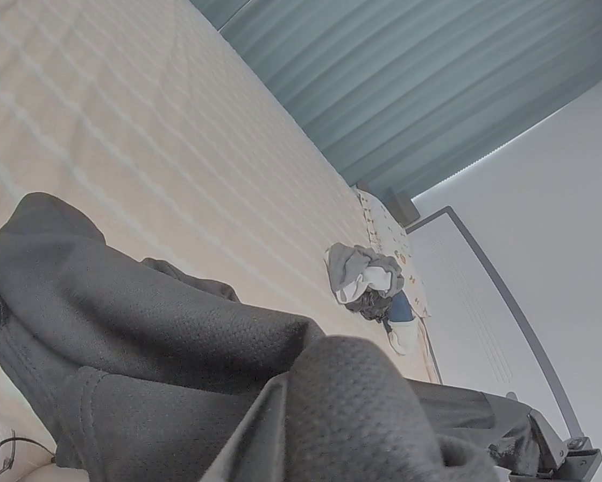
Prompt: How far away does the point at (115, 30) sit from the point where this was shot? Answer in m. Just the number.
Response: 0.43

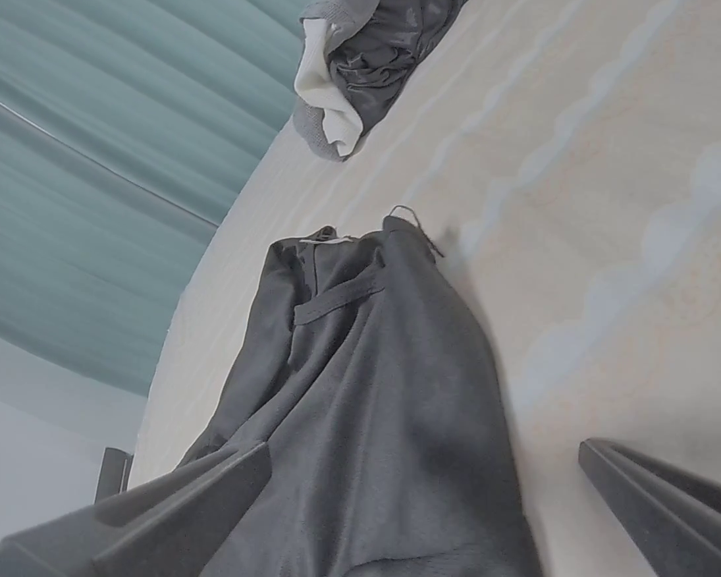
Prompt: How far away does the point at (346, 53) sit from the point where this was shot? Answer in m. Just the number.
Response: 0.32

